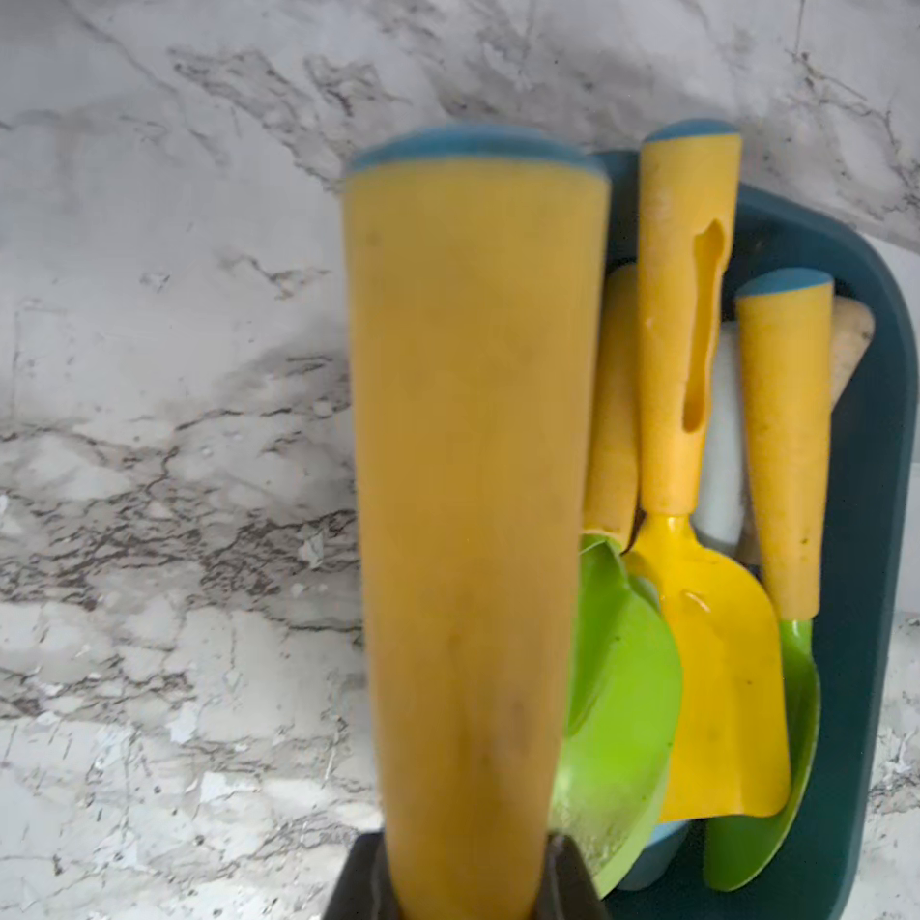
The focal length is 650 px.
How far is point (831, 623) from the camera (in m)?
0.241
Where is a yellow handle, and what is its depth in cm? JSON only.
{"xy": [688, 158], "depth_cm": 16.6}
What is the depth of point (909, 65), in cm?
30.6
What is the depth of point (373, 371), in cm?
5.7
